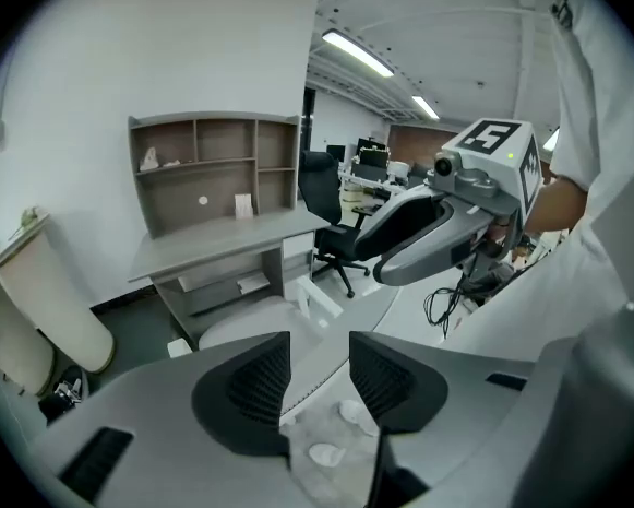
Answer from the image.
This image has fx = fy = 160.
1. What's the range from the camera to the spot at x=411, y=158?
465 centimeters
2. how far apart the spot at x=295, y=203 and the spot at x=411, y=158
570 centimeters
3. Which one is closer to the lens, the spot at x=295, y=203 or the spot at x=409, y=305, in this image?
The spot at x=295, y=203
